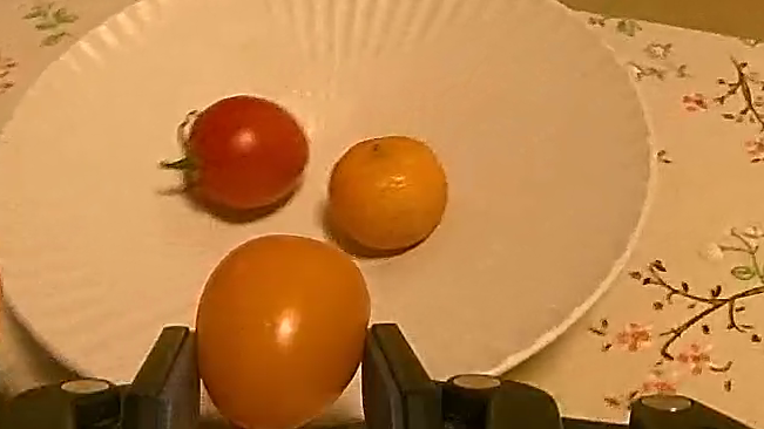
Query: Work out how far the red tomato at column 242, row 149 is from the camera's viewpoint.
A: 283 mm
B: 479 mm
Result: A
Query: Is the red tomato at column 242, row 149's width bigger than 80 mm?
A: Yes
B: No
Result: B
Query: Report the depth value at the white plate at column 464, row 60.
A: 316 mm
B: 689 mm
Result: A
